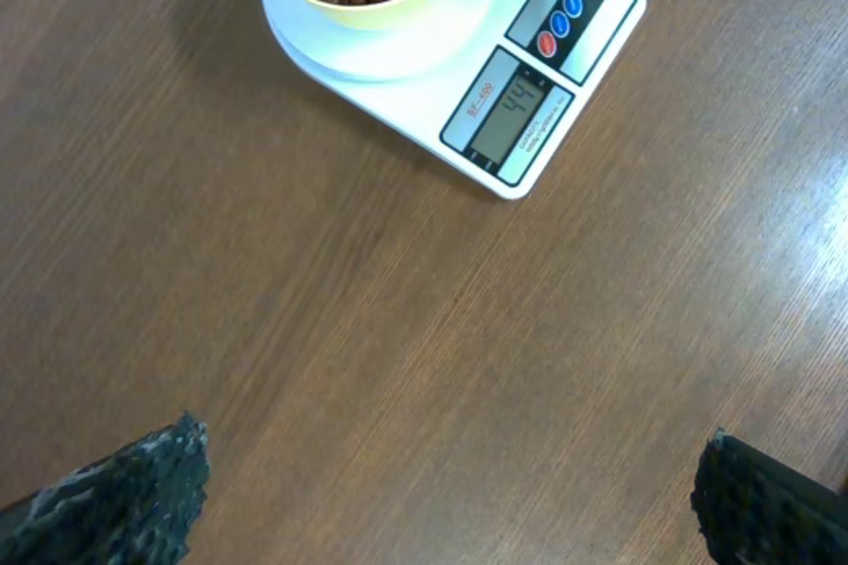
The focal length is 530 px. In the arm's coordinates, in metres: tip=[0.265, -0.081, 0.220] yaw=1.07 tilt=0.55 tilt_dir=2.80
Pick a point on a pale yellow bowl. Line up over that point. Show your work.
Pale yellow bowl: at (378, 17)
Going straight down, the gripper lands at: (493, 358)
Error right in the picture ≈ -0.059 m
Error up in the picture ≈ 0.180 m
Picture right, in the arm's axes = (cos(yaw), sin(yaw)) = (cos(1.07), sin(1.07)) = (0.480, 0.877)
Picture up, in the arm's axes = (-sin(yaw), cos(yaw)) = (-0.877, 0.480)
Move = error right × picture right + error up × picture up = -0.059 × (0.480, 0.877) + 0.180 × (-0.877, 0.480) = (-0.186, 0.035) m
Goal = tip + move = (0.265, -0.081) + (-0.186, 0.035) = (0.079, -0.046) m
Length of the move = √((-0.186)² + 0.035²) = 0.189 m
Already lined up (within 0.02 m)? 0.189 ≥ 0.02, so no
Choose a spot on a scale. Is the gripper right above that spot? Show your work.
Scale: at (479, 77)
Going straight down, the gripper lands at: (493, 358)
Error right in the picture ≈ -0.008 m
Error up in the picture ≈ 0.168 m
Picture right, in the arm's axes = (cos(yaw), sin(yaw)) = (cos(1.07), sin(1.07)) = (0.480, 0.877)
Picture up, in the arm's axes = (-sin(yaw), cos(yaw)) = (-0.877, 0.480)
Move = error right × picture right + error up × picture up = -0.008 × (0.480, 0.877) + 0.168 × (-0.877, 0.480) = (-0.151, 0.074) m
Goal = tip + move = (0.265, -0.081) + (-0.151, 0.074) = (0.114, -0.007) m
Length of the move = √((-0.151)² + 0.074²) = 0.168 m
Lined up (within 0.02 m)? 0.168 ≥ 0.02, so no
